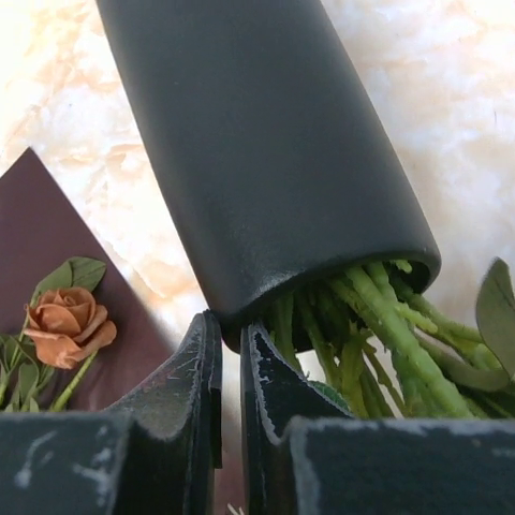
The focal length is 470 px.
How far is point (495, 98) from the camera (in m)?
0.229
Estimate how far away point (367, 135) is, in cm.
14.9
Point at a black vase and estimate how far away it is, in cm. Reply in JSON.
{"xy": [287, 188], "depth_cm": 13.5}
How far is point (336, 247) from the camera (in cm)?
12.7
